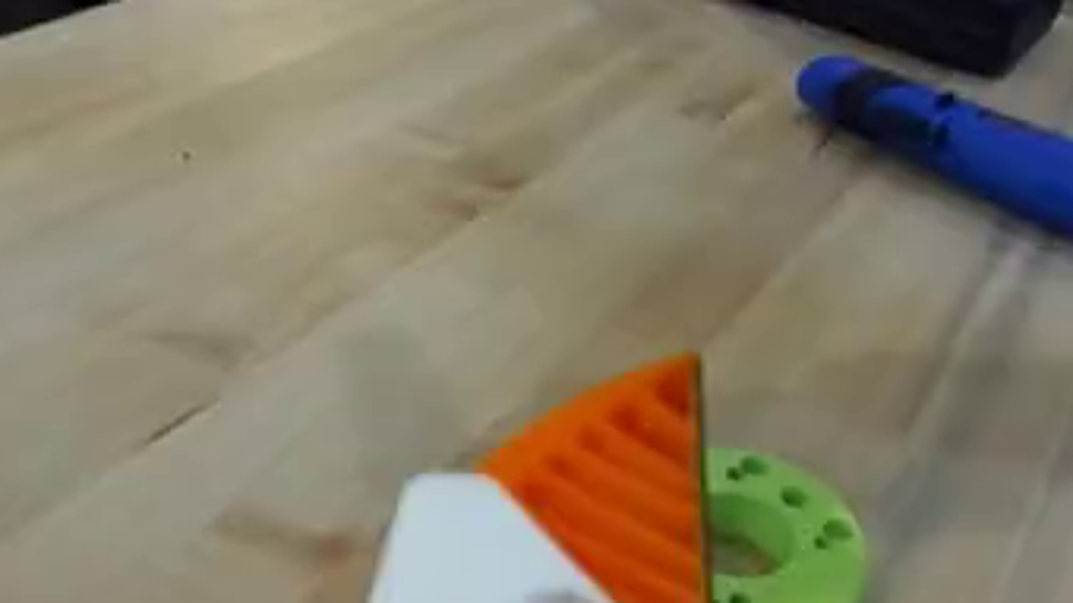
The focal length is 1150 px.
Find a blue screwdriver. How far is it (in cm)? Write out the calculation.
Position in the image: (1049, 178)
Edge pixels: (967, 189), (1001, 114)
Span in the image = √((1001 - 967)² + (189 - 114)²) = 82 px
Actual span ≈ 4.3 cm
Depth = focal length × actual span / span in the image = 1150 × 4.3 / 82 = 60.3 cm
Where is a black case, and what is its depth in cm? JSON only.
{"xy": [960, 7], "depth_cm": 75.2}
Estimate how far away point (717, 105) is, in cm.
68.8
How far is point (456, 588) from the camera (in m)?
0.13
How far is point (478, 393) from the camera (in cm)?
44.4
